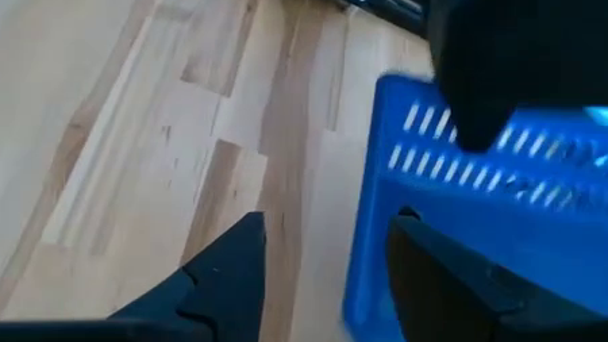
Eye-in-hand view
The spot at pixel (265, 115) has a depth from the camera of 0.361 meters.
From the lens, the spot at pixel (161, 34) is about 0.348 meters away.
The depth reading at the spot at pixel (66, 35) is 0.312 meters.
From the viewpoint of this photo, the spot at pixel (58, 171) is 0.277 meters away.
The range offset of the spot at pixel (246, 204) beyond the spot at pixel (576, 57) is 0.211 meters.
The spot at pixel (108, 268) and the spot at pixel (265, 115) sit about 0.166 meters from each other.
